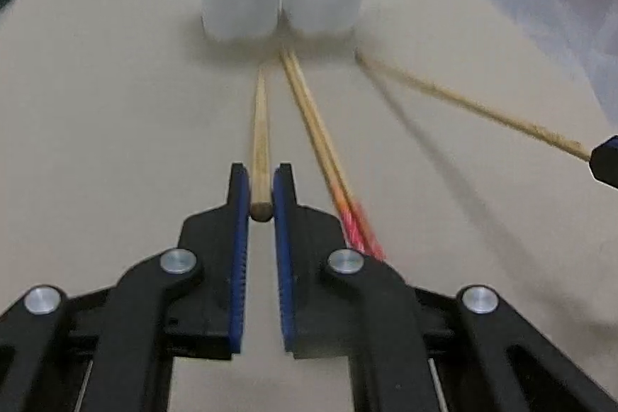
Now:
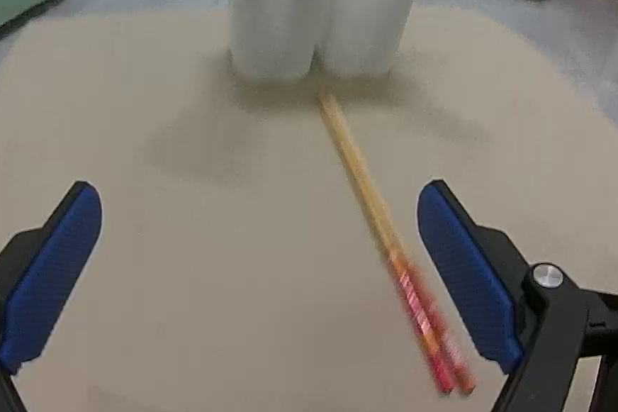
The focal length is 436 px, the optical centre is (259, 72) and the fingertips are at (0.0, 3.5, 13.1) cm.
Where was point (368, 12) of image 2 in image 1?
out of view
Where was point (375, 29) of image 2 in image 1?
out of view
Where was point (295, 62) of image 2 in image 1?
[261, 23]
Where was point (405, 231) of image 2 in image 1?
[352, 176]
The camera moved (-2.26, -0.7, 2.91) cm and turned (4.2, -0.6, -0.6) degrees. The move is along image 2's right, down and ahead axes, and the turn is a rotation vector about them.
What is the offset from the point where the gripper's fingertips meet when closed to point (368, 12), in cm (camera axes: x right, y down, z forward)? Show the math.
In image 1: out of view, so can't triangulate
Depth ≈ 32.3 cm
Right of the camera ≈ 8.3 cm
Down from the camera ≈ -4.6 cm
From the fingertips = (right, down, depth) - fingertips = (8.3, -4.6, 32.3) - (0.0, 3.5, 13.1) = (8.3, -8.1, 19.2) cm
Between the fingers? no
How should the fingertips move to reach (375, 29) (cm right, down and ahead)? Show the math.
In image 1: out of view, so can't triangulate
Depth ≈ 33.2 cm
Right of the camera ≈ 9.0 cm
Down from the camera ≈ -3.4 cm
From the fingertips = (right, down, depth) - fingertips = (9.0, -3.4, 33.2) - (0.0, 3.5, 13.1) = (9.0, -6.9, 20.1) cm
Between the fingers? no
